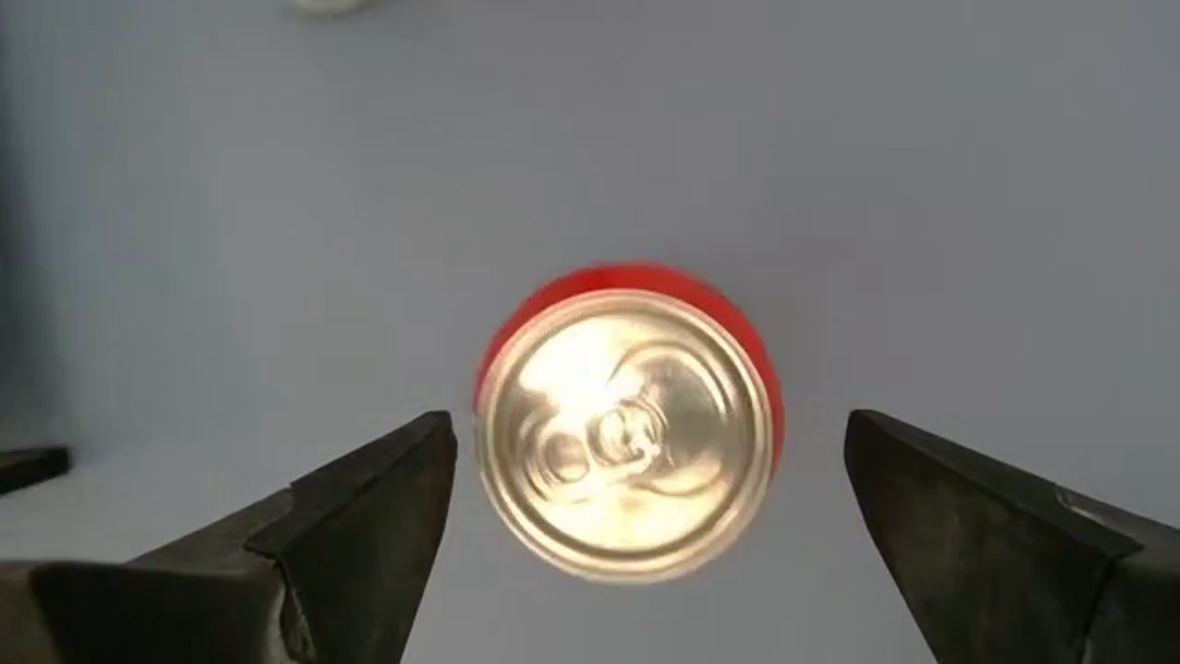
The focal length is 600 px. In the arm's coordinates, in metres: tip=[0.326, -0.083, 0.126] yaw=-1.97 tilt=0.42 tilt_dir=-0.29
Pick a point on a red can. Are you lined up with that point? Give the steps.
Red can: at (627, 423)
Where the gripper would land: (648, 438)
Gap right in the picture ≈ -0.005 m
Gap up in the picture ≈ 0.003 m
Picture right, in the arm's axes = (cos(yaw), sin(yaw)) = (cos(-1.97), sin(-1.97)) = (-0.389, -0.921)
Picture up, in the arm's axes = (-sin(yaw), cos(yaw)) = (0.921, -0.389)
Move = gap right · picture right + gap up · picture up = -0.005 · (-0.389, -0.921) + 0.003 · (0.921, -0.389) = (0.005, 0.003) m
New position = tip + move = (0.326, -0.083) + (0.005, 0.003) = (0.331, -0.080) m
Length of the move = √(0.005² + 0.003²) = 0.006 m
Lined up (within 0.02 m)? 0.006 < 0.02, so yes
